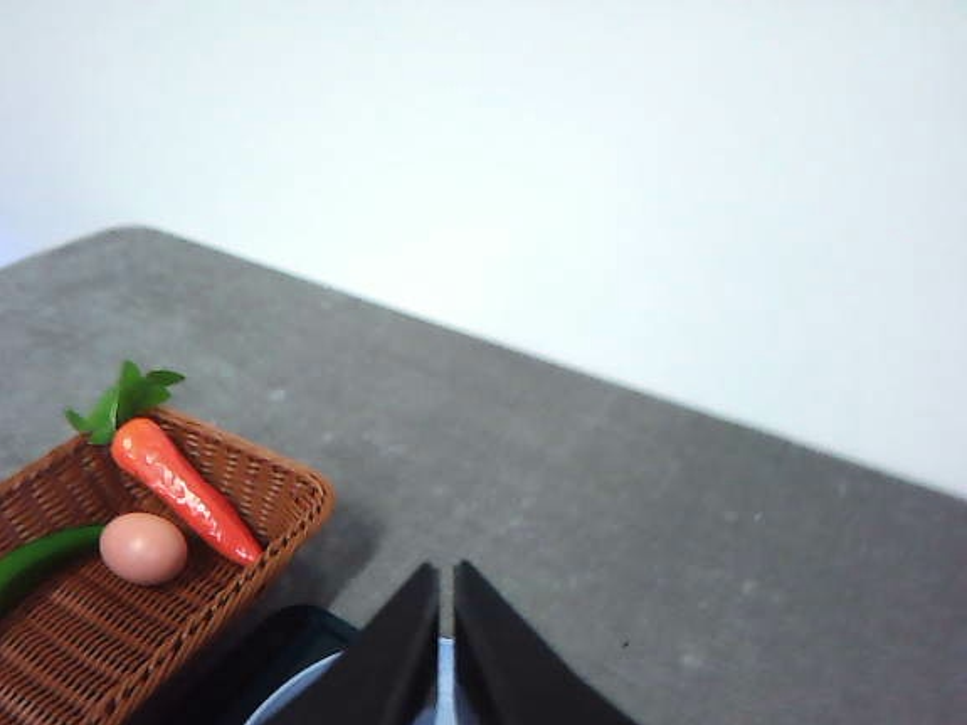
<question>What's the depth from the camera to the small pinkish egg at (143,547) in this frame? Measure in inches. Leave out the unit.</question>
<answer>18.4</answer>
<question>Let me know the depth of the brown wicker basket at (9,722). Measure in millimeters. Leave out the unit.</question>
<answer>407</answer>
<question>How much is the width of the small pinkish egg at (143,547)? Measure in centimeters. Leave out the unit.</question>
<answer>5.1</answer>
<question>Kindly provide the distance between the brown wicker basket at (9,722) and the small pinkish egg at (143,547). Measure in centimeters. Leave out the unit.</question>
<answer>11.3</answer>
